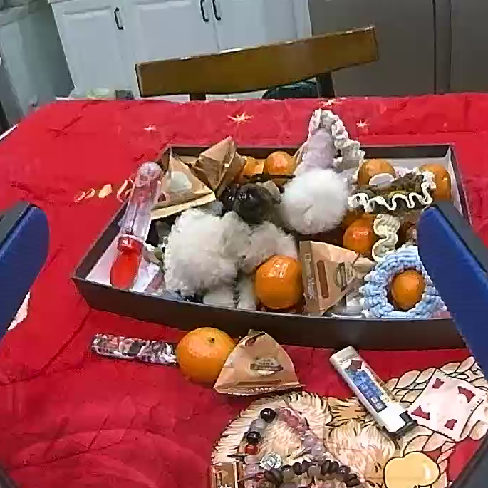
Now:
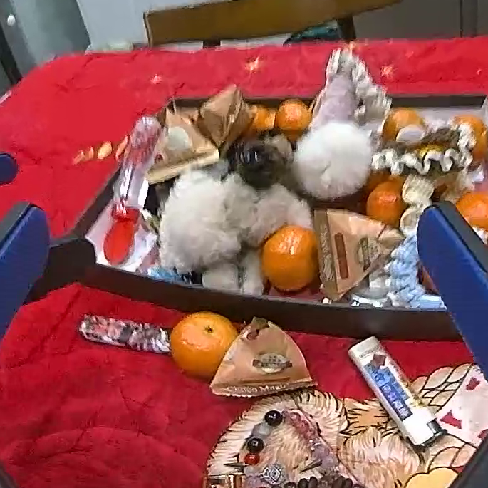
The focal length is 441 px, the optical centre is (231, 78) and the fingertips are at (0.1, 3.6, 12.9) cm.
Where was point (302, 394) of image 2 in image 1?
[292, 395]
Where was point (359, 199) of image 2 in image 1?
[336, 235]
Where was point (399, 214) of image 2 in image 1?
[371, 244]
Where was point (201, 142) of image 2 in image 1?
[199, 185]
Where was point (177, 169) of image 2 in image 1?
[178, 208]
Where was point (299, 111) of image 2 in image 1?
[285, 160]
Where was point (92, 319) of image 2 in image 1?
[103, 337]
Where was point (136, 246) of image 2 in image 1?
[140, 275]
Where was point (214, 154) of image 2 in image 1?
[211, 196]
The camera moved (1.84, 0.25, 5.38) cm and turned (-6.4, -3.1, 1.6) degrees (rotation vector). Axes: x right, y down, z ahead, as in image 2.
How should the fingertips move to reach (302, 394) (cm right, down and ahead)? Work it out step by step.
Same point in image 1: (292, 395)
Lens distortion: too large to triangulate
Estimated depth ≈ 20.0 cm
Right of the camera ≈ 4.0 cm
Down from the camera ≈ 17.9 cm
From the fingertips = (right, down, depth) - fingertips = (4.0, 17.9, 20.0) - (0.1, 3.6, 12.9) = (3.9, 14.3, 7.1) cm
Between the fingers? no
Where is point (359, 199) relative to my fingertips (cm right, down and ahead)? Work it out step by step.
Same point in image 1: (336, 235)
Lens distortion: too large to triangulate
Estimated depth ≈ 29.5 cm
Right of the camera ≈ 9.1 cm
Down from the camera ≈ 8.6 cm
From the fingertips = (right, down, depth) - fingertips = (9.1, 8.6, 29.5) - (0.1, 3.6, 12.9) = (9.0, 5.0, 16.6) cm
Between the fingers? no
